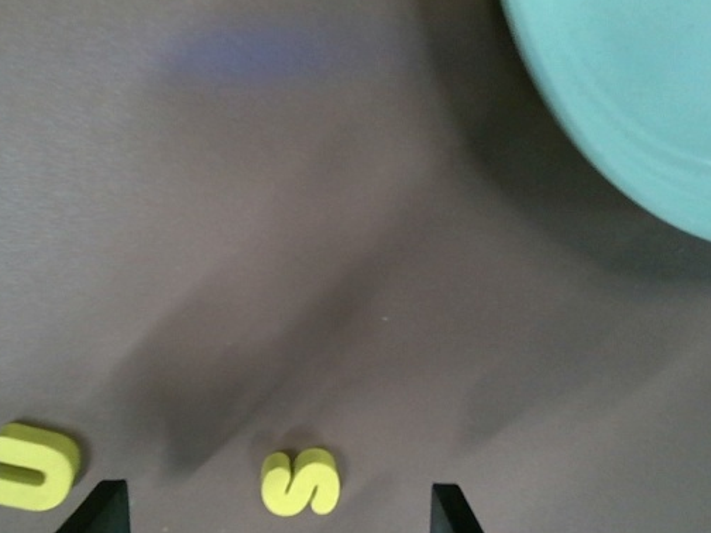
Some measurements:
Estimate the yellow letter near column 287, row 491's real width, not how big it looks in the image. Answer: It measures about 2.4 centimetres.
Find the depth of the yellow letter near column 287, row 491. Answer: I'd say 17.1 centimetres.
